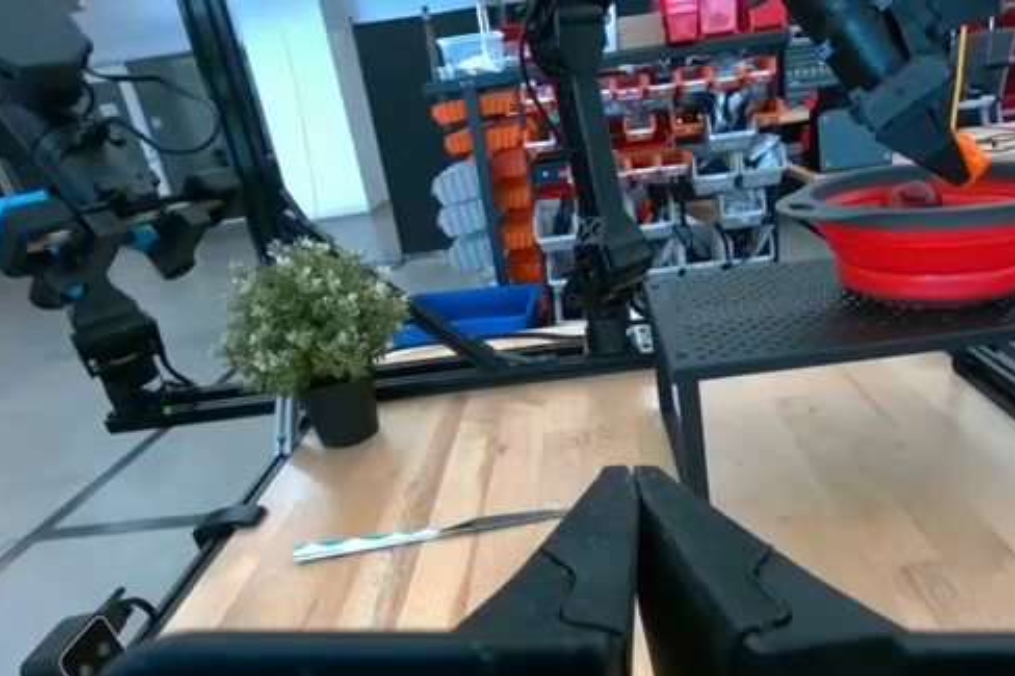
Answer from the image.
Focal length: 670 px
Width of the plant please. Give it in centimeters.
Best guess: 15.5cm.
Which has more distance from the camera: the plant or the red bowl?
The plant is more distant.
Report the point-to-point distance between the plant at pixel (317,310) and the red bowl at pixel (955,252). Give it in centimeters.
About 52.9cm, straight-line.
